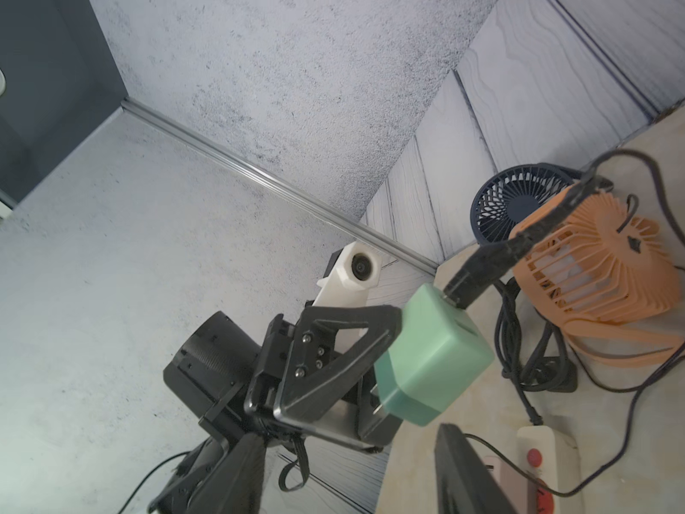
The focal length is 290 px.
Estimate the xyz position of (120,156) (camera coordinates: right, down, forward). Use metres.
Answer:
(-0.538, -0.226, 0.688)

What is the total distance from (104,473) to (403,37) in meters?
0.833

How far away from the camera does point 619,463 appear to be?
0.832 feet

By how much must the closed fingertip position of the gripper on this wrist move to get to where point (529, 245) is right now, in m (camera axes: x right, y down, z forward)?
(0.071, -0.060, 0.023)

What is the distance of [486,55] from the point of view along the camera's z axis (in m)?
0.434

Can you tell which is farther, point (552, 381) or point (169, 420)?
point (169, 420)

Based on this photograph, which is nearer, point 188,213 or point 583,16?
point 583,16

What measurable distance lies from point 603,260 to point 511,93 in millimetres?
317

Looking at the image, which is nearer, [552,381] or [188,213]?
[552,381]

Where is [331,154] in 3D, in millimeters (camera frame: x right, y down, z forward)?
(-28, -212, 659)

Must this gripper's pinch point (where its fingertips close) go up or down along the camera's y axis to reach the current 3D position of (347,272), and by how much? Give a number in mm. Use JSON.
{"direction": "up", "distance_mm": 45}

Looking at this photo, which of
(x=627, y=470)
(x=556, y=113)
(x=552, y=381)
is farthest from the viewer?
(x=556, y=113)

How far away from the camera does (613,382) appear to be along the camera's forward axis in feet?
0.943

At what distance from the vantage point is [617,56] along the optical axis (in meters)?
0.373

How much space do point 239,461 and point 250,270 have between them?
2.094 ft

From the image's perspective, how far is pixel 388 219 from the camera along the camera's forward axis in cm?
75.7

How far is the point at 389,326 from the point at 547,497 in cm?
27.8

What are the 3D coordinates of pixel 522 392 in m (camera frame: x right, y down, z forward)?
(0.212, 0.150, 0.341)

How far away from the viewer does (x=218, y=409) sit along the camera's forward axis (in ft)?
0.726

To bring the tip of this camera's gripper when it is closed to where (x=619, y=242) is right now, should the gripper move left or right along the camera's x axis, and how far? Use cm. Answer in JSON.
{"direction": "right", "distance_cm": 23.3}

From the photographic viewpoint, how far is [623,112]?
40.7 cm

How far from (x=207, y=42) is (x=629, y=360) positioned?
77.3 cm

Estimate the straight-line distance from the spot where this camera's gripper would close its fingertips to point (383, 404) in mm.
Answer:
32

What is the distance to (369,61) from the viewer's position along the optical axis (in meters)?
0.489

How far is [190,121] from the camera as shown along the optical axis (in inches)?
29.32

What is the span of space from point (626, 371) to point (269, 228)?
66.9 cm

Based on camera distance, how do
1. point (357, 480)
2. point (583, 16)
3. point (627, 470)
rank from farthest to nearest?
point (357, 480) → point (583, 16) → point (627, 470)
